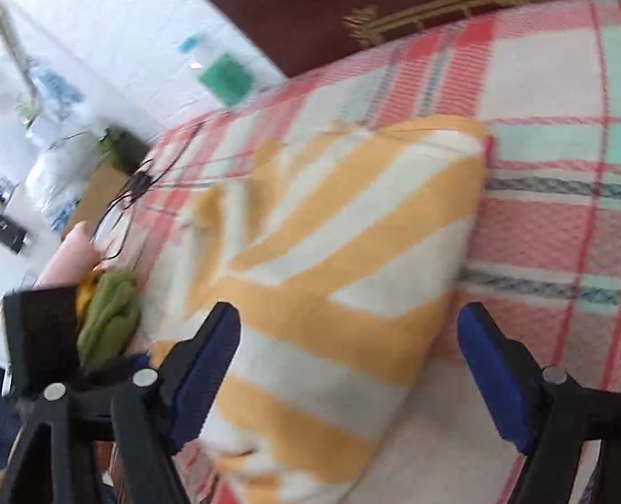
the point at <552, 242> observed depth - 0.113 meters.
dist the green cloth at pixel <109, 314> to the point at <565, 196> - 0.465 meters.
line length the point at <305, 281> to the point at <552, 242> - 0.108 meters.
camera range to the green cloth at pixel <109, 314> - 0.382 meters.
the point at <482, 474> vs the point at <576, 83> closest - The point at <482, 474>.
